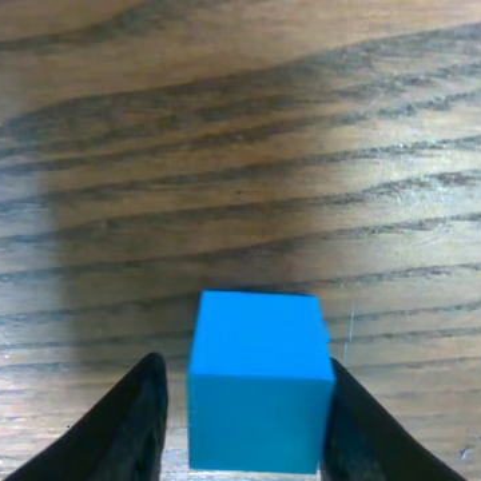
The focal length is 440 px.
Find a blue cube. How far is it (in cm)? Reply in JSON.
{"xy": [259, 374], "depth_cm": 7.8}
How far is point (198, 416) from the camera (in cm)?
8.1
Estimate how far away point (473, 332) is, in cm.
10.1
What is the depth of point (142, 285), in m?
0.097
